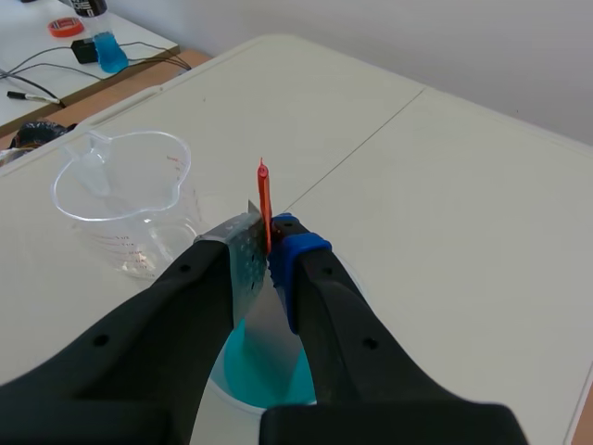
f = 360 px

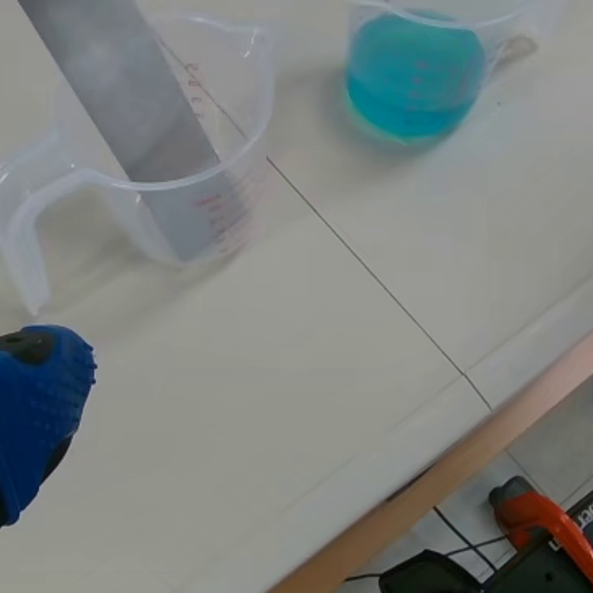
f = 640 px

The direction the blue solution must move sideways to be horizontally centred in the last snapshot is left.
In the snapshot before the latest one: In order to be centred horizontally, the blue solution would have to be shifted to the right.
